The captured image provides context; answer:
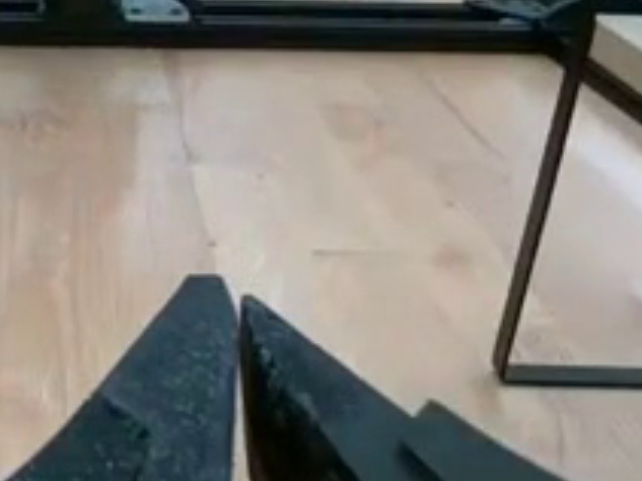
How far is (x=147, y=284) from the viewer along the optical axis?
0.429m

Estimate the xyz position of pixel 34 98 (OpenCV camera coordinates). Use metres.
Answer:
(-0.181, -0.089, 0.607)

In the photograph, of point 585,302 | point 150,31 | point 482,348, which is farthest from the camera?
point 150,31

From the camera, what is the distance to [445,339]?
42.5cm

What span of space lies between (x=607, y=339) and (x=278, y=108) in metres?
0.269

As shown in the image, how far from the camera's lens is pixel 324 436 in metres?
0.074

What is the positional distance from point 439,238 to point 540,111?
0.217 metres

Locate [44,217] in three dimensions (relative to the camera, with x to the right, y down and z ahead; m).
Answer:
(-0.135, -0.010, 0.470)

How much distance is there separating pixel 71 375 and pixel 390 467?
1.037 ft

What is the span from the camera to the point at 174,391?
0.078m

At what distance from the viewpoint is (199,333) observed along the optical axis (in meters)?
0.091

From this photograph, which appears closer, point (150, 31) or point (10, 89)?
point (10, 89)

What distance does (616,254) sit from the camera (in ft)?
1.678

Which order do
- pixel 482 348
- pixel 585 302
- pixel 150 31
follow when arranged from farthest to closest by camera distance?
pixel 150 31 → pixel 585 302 → pixel 482 348

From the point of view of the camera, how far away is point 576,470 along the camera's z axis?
1.194 ft

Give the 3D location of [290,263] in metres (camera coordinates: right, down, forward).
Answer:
(-0.016, 0.010, 0.462)

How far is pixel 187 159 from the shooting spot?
552mm

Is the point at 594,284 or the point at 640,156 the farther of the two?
the point at 640,156

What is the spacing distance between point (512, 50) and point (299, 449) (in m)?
0.743

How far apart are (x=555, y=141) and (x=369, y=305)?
0.389ft

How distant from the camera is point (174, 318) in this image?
0.094 meters

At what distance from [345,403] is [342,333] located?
0.341 meters

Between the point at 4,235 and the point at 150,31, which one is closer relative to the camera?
the point at 4,235
